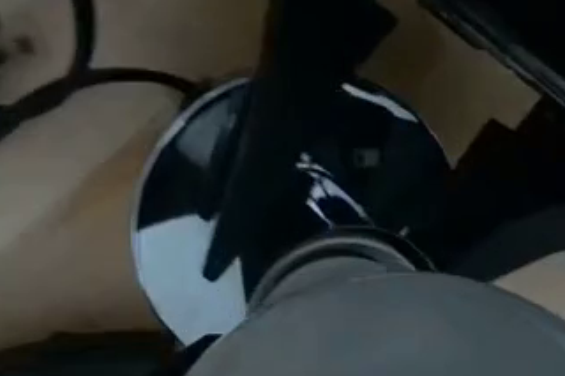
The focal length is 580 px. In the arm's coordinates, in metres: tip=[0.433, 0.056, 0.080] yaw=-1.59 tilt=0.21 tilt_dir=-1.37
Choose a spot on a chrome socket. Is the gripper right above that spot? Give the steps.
Chrome socket: at (373, 166)
Where the gripper would land: (290, 237)
Offset right in the picture ≈ 0.016 m
Offset up in the picture ≈ 0.027 m
Picture right, in the arm's axes = (cos(yaw), sin(yaw)) = (cos(-1.59), sin(-1.59)) = (-0.019, -1.000)
Picture up, in the arm's axes = (-sin(yaw), cos(yaw)) = (1.000, -0.019)
Move = offset right * picture right + offset up * picture up = 0.016 * (-0.019, -1.000) + 0.027 * (1.000, -0.019) = (0.027, -0.017) m
New position = tip + move = (0.433, 0.056) + (0.027, -0.017) = (0.460, 0.039) m
Length of the move = sqrt(0.027^2 + (-0.017)^2) = 0.032 m
Lined up (within 0.02 m)? 0.032 >= 0.02, so no
